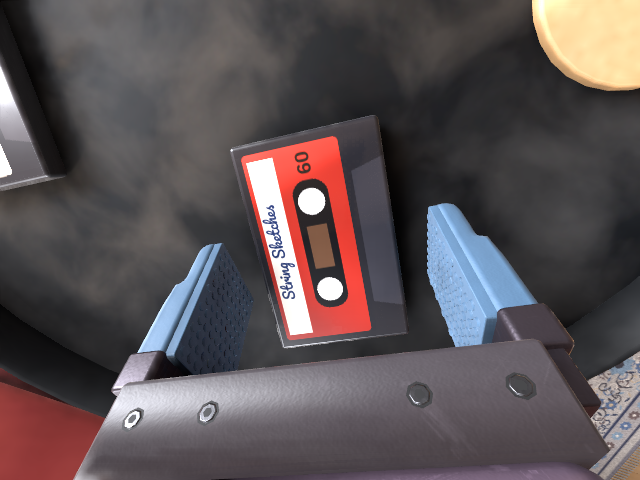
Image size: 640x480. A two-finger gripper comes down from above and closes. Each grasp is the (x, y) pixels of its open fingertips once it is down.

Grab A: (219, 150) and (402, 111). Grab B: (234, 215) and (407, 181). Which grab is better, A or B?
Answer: B

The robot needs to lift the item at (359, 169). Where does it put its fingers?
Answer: [[240, 255], [418, 224]]

